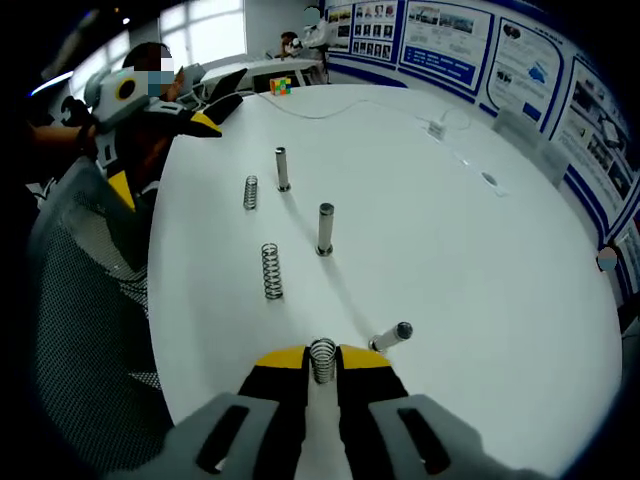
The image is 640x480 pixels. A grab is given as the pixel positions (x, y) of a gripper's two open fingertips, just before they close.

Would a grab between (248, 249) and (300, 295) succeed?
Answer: No

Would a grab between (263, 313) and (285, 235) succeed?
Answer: Yes

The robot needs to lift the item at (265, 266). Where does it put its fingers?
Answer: [[265, 307], [278, 239]]

